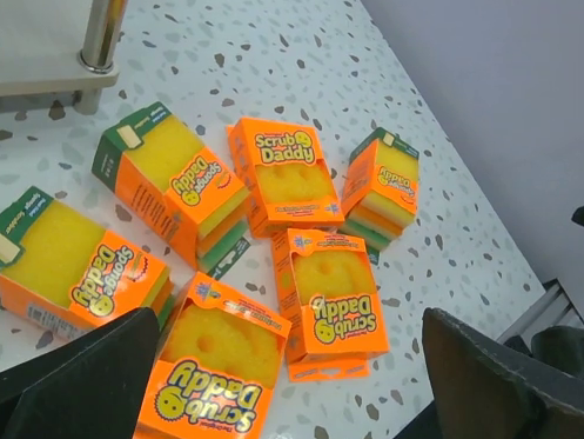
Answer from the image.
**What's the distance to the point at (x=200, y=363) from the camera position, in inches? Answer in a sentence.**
The range from the camera to the point at (x=200, y=363) is 14.4 inches.

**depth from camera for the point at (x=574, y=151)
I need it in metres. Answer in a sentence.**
The distance from the camera to the point at (x=574, y=151) is 0.702 metres.

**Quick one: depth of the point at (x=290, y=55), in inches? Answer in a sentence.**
The point at (x=290, y=55) lies at roughly 27.3 inches from the camera.

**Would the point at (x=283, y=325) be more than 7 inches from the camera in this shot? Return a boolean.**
True

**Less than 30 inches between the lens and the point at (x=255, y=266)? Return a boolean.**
True

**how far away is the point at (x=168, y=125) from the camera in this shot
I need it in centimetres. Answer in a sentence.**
The estimated depth of the point at (x=168, y=125) from the camera is 43.4 centimetres.

